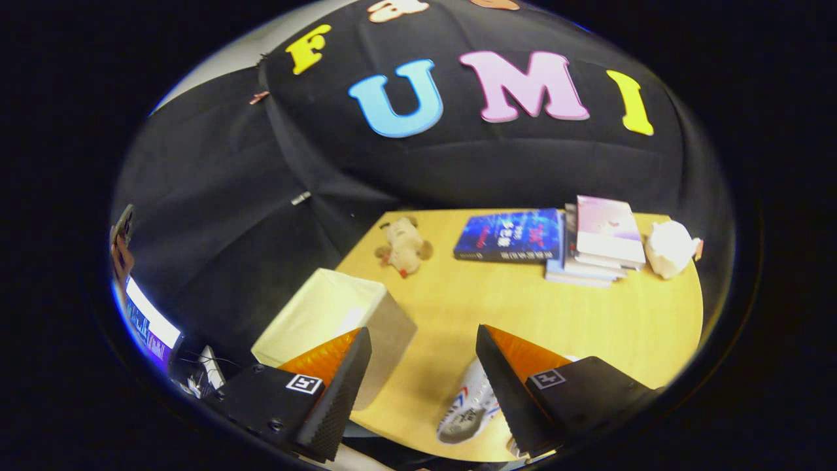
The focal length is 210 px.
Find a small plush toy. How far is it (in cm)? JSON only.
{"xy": [408, 249], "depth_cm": 58.7}
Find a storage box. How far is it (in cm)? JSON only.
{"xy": [341, 303], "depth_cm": 47.8}
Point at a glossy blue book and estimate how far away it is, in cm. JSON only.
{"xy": [518, 237], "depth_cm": 47.6}
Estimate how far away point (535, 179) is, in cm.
60.9
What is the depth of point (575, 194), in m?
0.575
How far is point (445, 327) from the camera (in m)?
0.406
